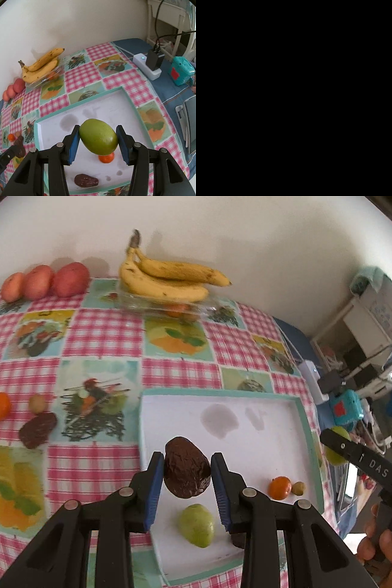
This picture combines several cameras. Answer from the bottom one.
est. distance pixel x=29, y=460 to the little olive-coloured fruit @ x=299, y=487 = 38.1 centimeters.
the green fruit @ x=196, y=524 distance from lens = 14.8 centimeters.
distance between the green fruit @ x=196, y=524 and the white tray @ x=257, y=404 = 21.4 centimeters.
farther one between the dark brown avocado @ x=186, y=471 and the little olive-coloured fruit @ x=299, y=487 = The little olive-coloured fruit.
